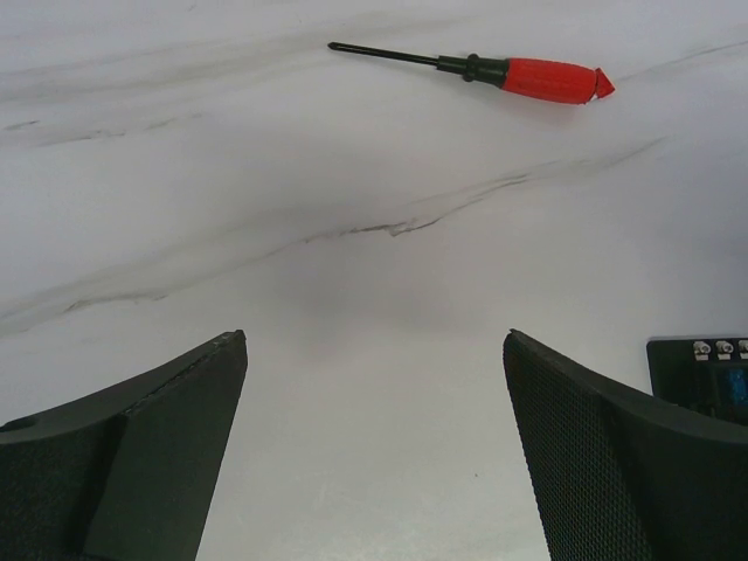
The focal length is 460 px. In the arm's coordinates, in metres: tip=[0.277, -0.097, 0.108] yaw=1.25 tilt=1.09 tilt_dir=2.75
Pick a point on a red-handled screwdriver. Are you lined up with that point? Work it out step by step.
Red-handled screwdriver: pixel (562, 82)
Going straight down, the gripper lands at: (334, 354)
Offset right in the picture ≈ 0.134 m
Offset up in the picture ≈ 0.165 m
Picture right, in the arm's axes = (cos(yaw), sin(yaw)) = (cos(1.25), sin(1.25)) = (0.315, 0.949)
Picture up, in the arm's axes = (-sin(yaw), cos(yaw)) = (-0.949, 0.315)
Move = offset right * picture right + offset up * picture up = 0.134 * (0.315, 0.949) + 0.165 * (-0.949, 0.315) = (-0.114, 0.179) m
Target = tip + move = (0.277, -0.097) + (-0.114, 0.179) = (0.163, 0.082) m
Distance to move = sqrt((-0.114)^2 + 0.179^2) = 0.212 m
Lined up (within 0.02 m)? 0.212 >= 0.02, so no
